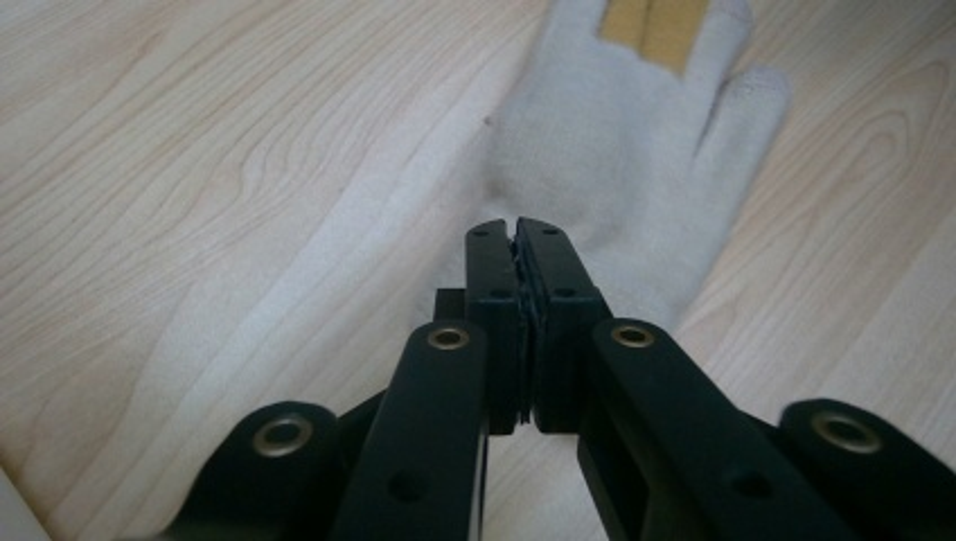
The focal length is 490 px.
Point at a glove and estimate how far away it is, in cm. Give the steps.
Pixel: (632, 140)
Opposite edges: (524, 74), (745, 191)
Apparent size = sqrt((745 - 524)^2 + (191 - 74)^2) = 250 px
True size ≈ 9.7 cm
Distance from the camera = focal length * true size / apparent size = 490 * 9.7 / 250 = 19.0 cm
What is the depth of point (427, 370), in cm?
6.9
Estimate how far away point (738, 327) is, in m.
0.171
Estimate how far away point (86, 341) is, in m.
0.157
